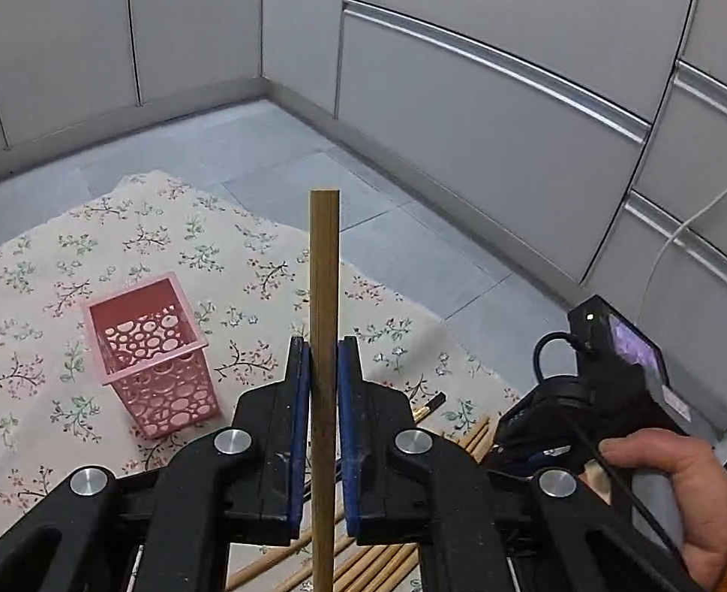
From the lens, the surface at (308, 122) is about 1279 mm away.
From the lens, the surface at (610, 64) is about 550 mm away.
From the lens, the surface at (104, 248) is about 460 mm away.
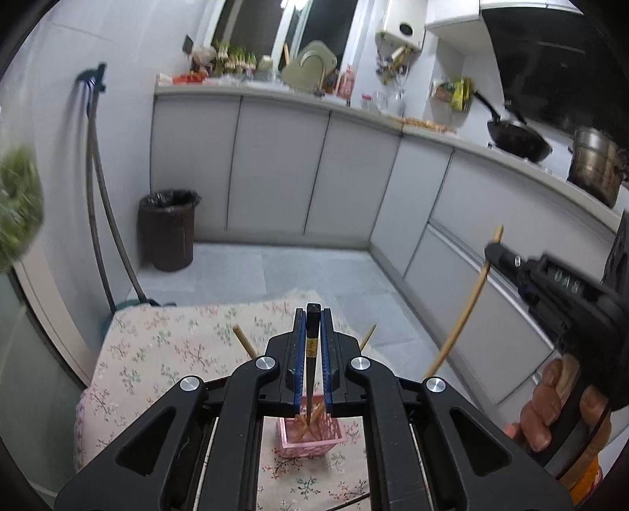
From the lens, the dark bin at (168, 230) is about 817 mm away.
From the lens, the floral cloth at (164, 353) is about 352 mm away.
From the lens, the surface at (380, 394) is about 64 mm away.
